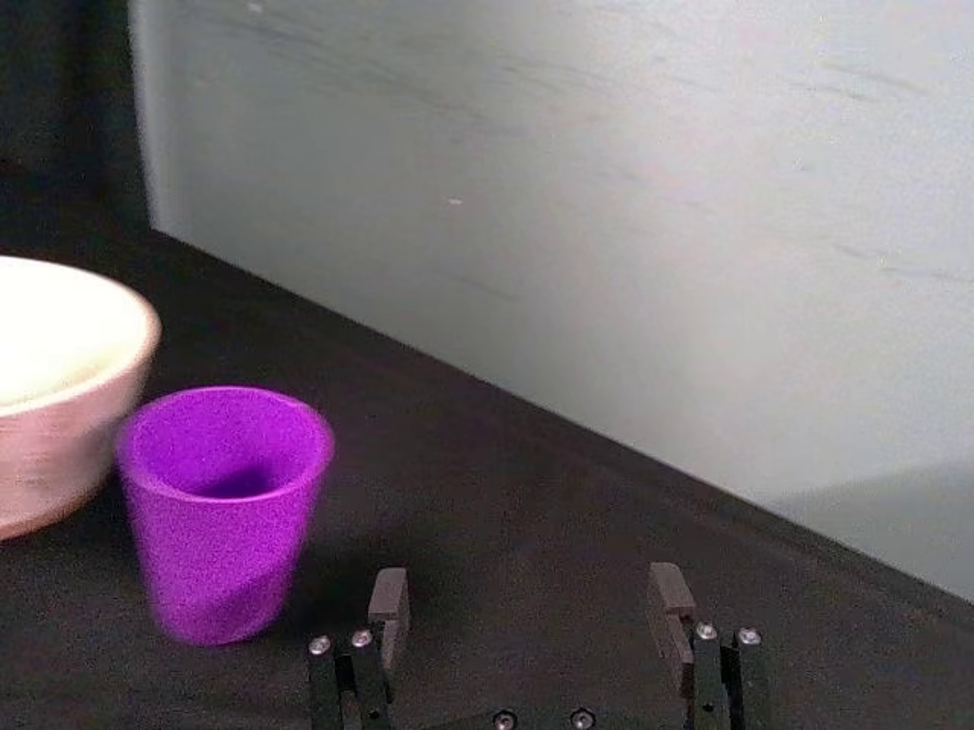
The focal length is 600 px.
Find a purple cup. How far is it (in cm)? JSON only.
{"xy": [221, 464], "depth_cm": 24.1}
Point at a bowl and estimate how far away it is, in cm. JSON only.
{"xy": [79, 335], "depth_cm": 29.1}
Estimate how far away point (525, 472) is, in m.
0.378
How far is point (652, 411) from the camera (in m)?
0.740
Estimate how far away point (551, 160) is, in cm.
67.5
